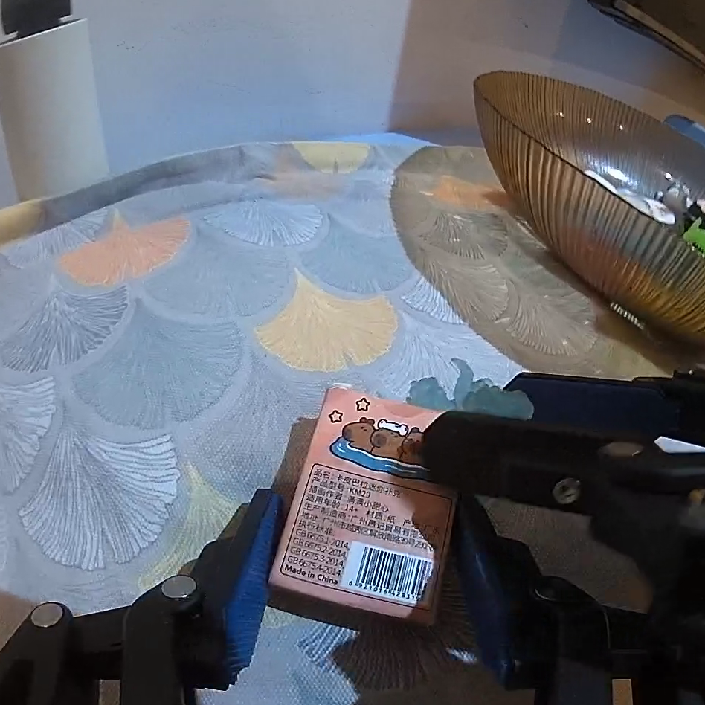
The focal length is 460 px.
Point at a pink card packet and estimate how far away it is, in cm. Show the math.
Position in the image: (365, 539)
Opposite edges: (298, 485), (450, 524)
Span in pixels = √((450 − 298)² + (524 − 485)²) = 157 px
True span ≈ 3.8 cm
Depth = focal length × true span ÷ span in pixels = 460 × 3.8 ÷ 157 = 11.1 cm
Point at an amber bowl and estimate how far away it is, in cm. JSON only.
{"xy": [546, 130], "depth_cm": 25.1}
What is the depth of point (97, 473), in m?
0.113
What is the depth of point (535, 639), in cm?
6.8
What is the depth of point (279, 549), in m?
0.099
